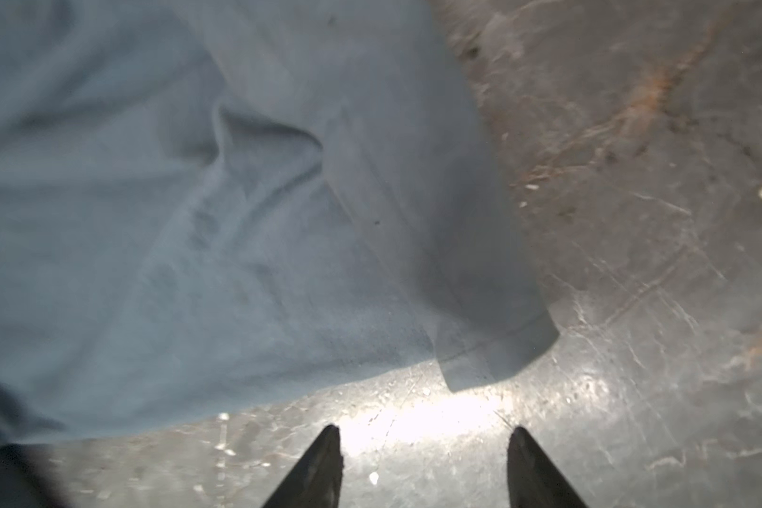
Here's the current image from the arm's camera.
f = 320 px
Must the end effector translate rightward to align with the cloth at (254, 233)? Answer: no
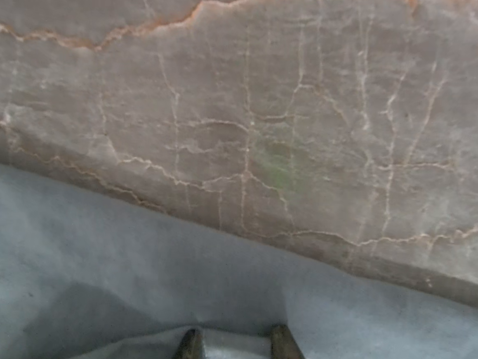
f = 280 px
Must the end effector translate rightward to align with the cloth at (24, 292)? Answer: no
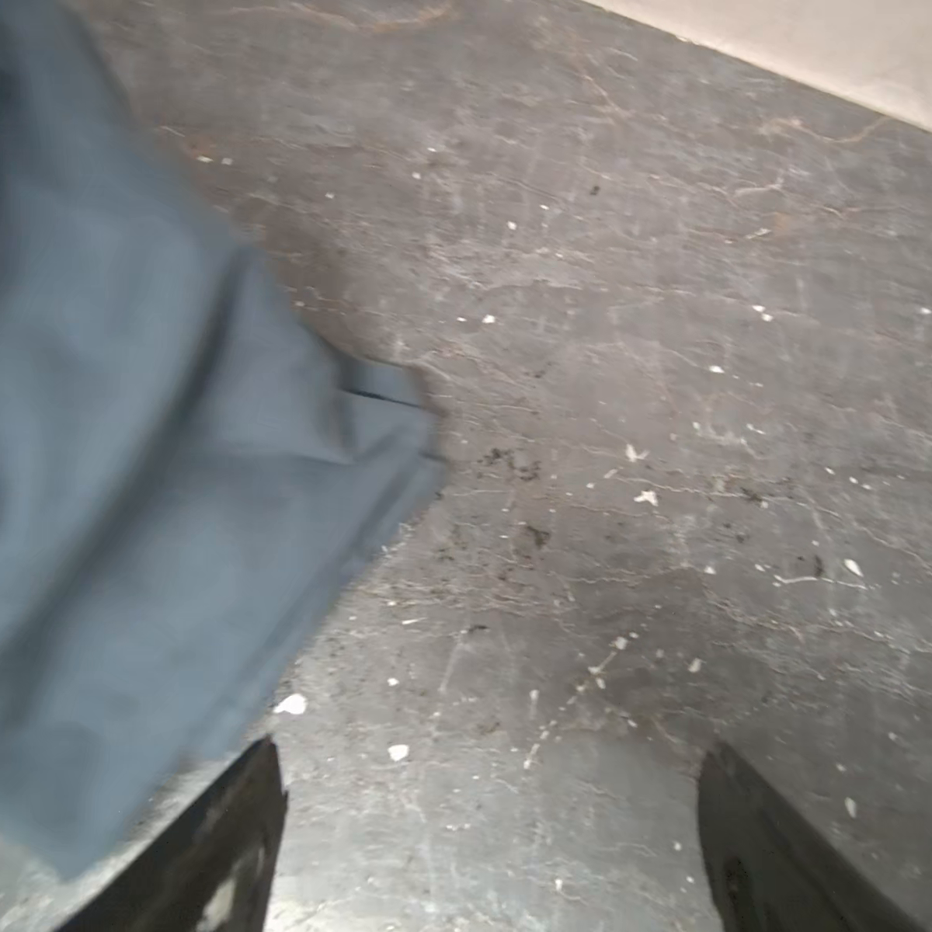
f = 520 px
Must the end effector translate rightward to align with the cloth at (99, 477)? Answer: no
